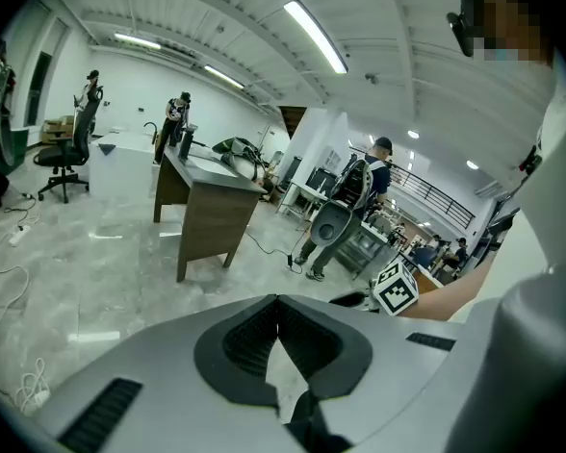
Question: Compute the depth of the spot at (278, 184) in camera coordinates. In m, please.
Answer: 3.62

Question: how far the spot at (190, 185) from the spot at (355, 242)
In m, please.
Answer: 2.53

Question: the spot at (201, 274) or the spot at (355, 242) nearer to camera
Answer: spot at (201, 274)

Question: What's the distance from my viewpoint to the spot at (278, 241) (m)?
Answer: 2.04

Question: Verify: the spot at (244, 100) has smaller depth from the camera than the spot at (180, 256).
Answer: no

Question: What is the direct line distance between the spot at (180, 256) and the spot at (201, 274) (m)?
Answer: 0.32

